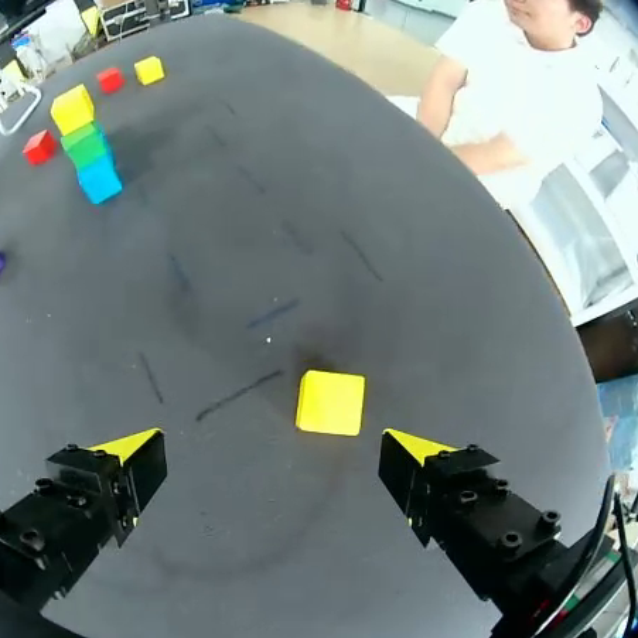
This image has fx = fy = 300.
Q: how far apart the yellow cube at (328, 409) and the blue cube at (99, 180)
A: about 9.6 in
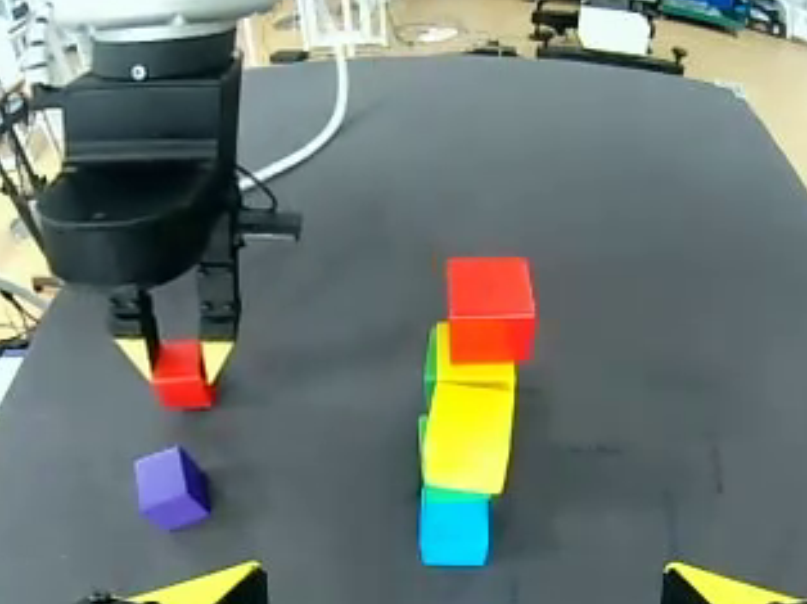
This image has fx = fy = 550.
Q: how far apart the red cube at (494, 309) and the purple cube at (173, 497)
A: about 7.1 in
